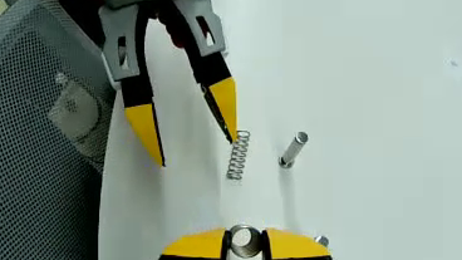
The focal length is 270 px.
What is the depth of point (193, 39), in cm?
19.4
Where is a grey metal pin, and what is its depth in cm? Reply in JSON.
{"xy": [288, 158], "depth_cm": 25.6}
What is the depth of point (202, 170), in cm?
25.8
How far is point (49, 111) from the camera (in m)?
0.215
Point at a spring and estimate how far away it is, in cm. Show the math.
Pixel: (244, 137)
Edge pixels: (233, 178), (243, 131)
Apparent size = √((243 - 233)² + (178 - 131)²) = 48 px
Physical size ≈ 5.1 cm
Distance from the camera = focal length × physical size / apparent size = 270 × 5.1 / 48 = 28.7 cm
